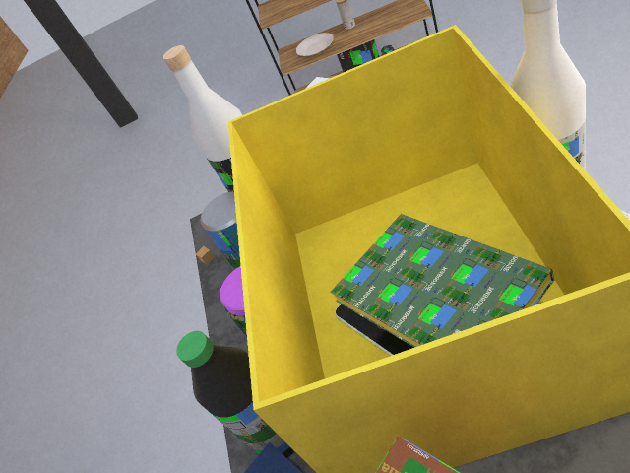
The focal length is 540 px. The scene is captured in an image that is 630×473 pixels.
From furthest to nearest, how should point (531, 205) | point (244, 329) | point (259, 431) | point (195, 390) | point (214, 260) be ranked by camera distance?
point (214, 260) > point (244, 329) > point (531, 205) > point (259, 431) > point (195, 390)

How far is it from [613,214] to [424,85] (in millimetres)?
347

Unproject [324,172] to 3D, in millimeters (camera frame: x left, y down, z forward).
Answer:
(-13, -89, 751)

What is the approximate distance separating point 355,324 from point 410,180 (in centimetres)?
24.4

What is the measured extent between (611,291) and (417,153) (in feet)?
1.397

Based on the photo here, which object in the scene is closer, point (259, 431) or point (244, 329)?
point (259, 431)

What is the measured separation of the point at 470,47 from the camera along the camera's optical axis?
0.597 m

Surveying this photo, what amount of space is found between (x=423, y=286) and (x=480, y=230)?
0.610 ft

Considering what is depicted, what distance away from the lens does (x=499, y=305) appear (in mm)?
508

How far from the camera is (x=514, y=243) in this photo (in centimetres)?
67.0

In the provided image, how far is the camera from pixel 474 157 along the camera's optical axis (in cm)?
77.7

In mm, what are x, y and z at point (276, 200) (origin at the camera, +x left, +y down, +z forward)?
(56, -52, 770)

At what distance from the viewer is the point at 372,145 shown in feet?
2.404

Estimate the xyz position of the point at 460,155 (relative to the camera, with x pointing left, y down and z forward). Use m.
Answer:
(-0.208, -0.117, 0.770)

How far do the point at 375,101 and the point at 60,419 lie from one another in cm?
171.1

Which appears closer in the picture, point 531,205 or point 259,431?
point 259,431

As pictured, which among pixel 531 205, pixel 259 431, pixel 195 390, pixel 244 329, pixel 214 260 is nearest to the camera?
pixel 195 390

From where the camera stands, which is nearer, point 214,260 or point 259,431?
point 259,431

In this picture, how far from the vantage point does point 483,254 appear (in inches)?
21.89

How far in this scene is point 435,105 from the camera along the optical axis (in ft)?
2.317

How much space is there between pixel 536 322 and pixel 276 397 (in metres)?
0.192

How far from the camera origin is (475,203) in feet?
2.411

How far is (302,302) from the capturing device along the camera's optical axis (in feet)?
2.239
